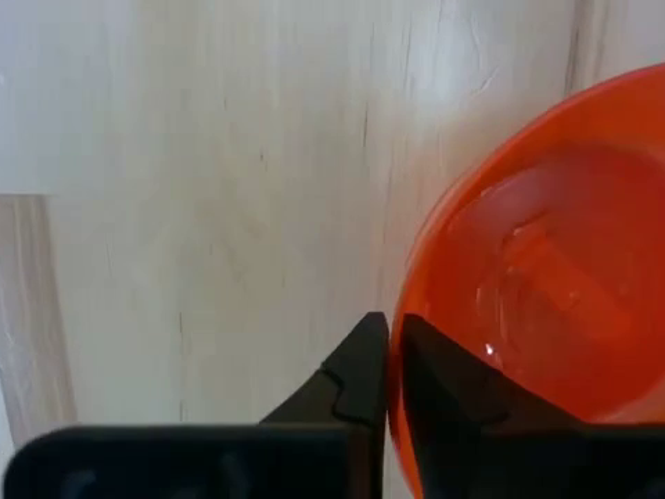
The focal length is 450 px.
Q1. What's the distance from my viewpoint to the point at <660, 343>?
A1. 13.7 cm

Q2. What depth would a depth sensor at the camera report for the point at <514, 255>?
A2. 13.5 cm

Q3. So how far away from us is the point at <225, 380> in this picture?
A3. 16.2 cm

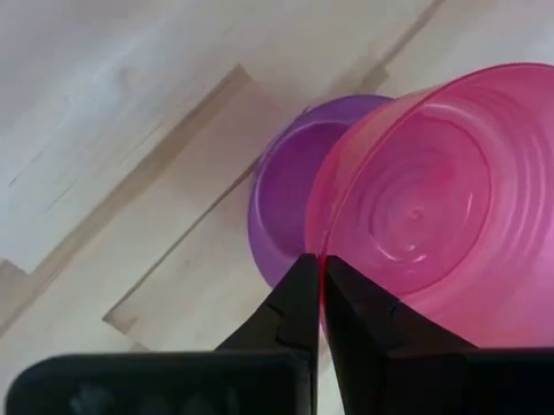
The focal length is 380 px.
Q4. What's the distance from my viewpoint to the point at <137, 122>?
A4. 19.4 cm

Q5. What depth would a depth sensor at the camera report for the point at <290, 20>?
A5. 20.3 cm

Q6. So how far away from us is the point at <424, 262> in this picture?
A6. 15.2 cm

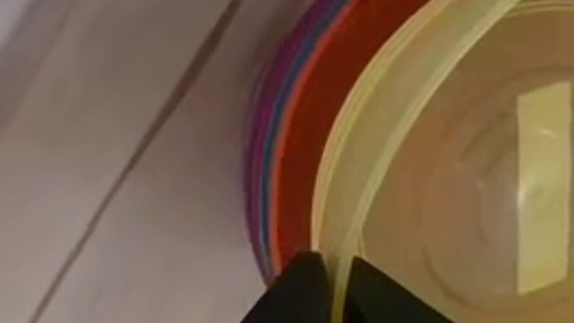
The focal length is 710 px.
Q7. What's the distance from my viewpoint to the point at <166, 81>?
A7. 19.4 cm

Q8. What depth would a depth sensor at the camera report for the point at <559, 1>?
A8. 12.7 cm

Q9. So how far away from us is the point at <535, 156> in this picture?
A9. 13.7 cm

